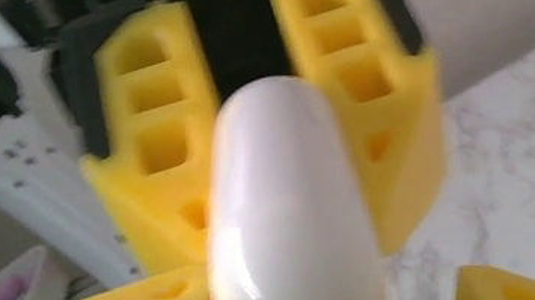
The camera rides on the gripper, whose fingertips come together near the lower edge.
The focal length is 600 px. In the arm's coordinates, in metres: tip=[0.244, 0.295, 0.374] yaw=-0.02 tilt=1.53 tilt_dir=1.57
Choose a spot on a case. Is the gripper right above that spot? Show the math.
Case: pixel (290, 241)
Where the gripper would land: (344, 289)
Gap right in the image ≈ 0.005 m (measured in the arm's xy plane; from this camera angle, the point appears left of the landing spot)
Gap up in the image ≈ -0.013 m (measured in the arm's xy plane; from this camera angle, the point appears above the landing spot)
Image right, in the arm's axes = (cos(yaw), sin(yaw)) = (cos(-0.02), sin(-0.02)) = (1.000, -0.020)
Image up, in the arm's axes = (-sin(yaw), cos(yaw)) = (0.020, 1.000)
Move = gap right × image right + gap up × image up = 0.005 × (1.000, -0.020) + (-0.013) × (0.020, 1.000) = (0.005, -0.013) m
Target = tip + move = (0.244, 0.295) + (0.005, -0.013) = (0.249, 0.282) m
Distance to move = √(0.005² + (-0.013)²) = 0.014 m
Lined up (within 0.02 m)? 0.014 < 0.02, so yes
